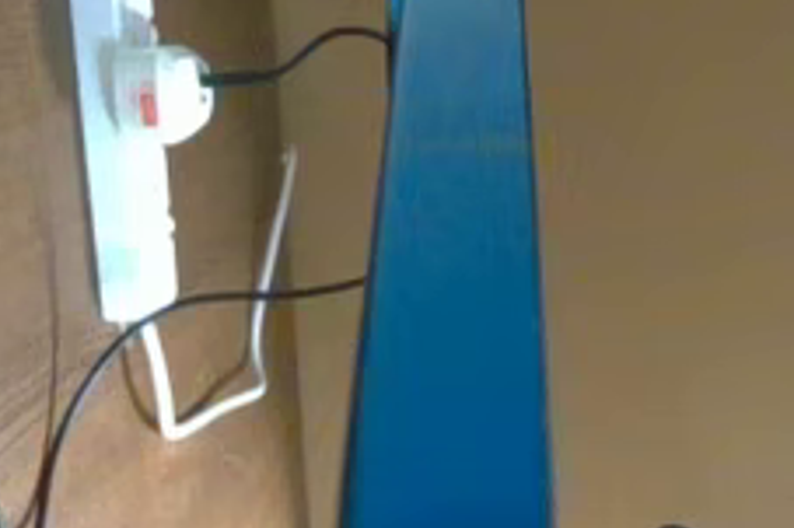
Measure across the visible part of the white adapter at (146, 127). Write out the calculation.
True size ≈ 6.6 cm
Opposite edges: (81, 134), (206, 122)
Apparent size = √((206 − 81)² + (134 − 122)²) = 126 px
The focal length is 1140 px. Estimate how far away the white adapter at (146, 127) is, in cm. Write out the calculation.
Distance from the camera = focal length × true size / apparent size = 1140 × 6.6 / 126 = 59.7 cm
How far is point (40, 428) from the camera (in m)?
0.55
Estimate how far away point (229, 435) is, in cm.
85.3
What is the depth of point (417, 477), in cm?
7.1
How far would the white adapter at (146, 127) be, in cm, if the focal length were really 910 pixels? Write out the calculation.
Distance from the camera = focal length × true size / apparent size = 910 × 6.6 / 126 = 47.7 cm
